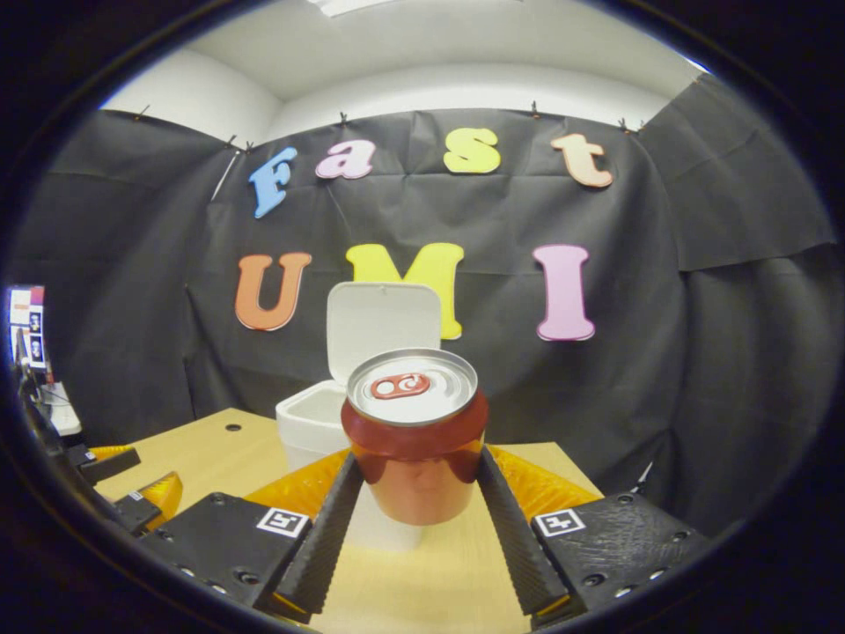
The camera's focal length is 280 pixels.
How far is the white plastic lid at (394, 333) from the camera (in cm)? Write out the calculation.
Real size ≈ 18.6 cm
Edges: (326, 333), (440, 333)
Apparent size = 440 - 326 = 114 px
Depth = focal length * real size / apparent size = 280 * 18.6 / 114 = 45.7 cm
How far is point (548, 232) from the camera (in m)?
0.705
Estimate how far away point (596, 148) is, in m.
0.631
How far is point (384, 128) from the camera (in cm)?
81.7
